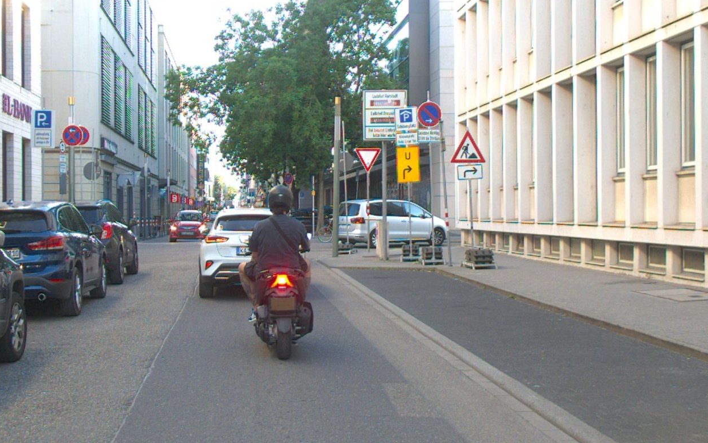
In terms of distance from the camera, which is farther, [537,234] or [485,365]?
[537,234]

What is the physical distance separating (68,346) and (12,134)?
18476mm

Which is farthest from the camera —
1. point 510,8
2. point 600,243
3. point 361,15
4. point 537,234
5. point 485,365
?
point 361,15

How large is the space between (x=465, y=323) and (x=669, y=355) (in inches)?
129

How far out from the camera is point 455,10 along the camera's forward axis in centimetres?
3015

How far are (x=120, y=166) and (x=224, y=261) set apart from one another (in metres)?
37.9

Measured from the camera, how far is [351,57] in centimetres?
4228

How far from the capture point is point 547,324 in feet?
39.1

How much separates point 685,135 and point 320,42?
94.9 ft

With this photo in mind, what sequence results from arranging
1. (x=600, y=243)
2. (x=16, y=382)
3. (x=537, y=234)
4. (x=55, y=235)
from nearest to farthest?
(x=16, y=382), (x=55, y=235), (x=600, y=243), (x=537, y=234)

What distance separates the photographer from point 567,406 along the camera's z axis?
730cm

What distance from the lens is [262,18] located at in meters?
44.9

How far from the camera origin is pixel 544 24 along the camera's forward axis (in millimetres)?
22164

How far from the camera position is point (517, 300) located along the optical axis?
1491cm

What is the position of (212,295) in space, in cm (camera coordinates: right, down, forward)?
(-240, 120, 1540)

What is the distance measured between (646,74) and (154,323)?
32.9ft

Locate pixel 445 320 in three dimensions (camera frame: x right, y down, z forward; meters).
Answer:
(1.25, 1.30, 12.77)

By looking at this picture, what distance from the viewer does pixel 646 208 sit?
666 inches

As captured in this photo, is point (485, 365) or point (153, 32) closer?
point (485, 365)

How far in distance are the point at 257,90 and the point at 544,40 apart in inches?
853

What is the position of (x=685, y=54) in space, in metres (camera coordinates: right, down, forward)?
(5.52, -2.65, 15.63)

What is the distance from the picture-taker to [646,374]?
8.48 meters

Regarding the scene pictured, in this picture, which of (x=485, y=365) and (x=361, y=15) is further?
(x=361, y=15)
